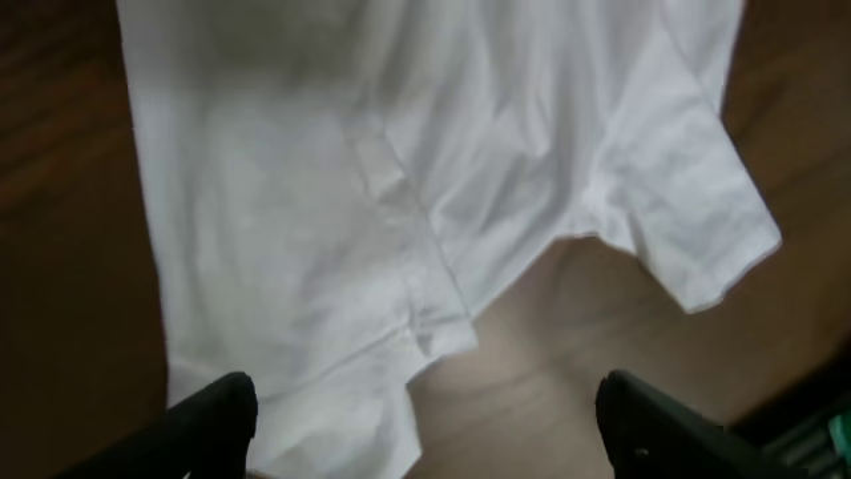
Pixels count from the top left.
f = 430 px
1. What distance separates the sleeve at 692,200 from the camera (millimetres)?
266 mm
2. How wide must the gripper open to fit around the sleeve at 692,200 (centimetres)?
9.6 cm
